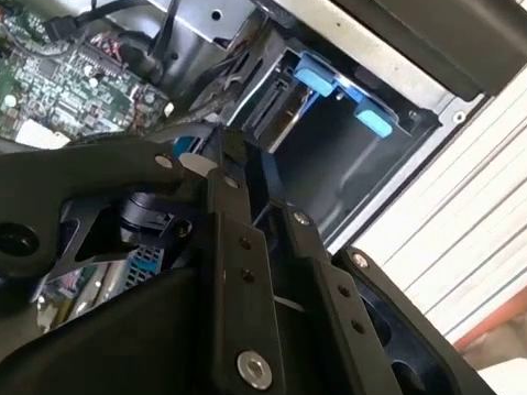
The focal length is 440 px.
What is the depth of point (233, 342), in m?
0.07
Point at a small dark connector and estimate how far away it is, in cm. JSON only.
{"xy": [61, 28], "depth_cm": 27.1}
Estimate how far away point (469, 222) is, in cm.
38.9
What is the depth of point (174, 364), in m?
0.07
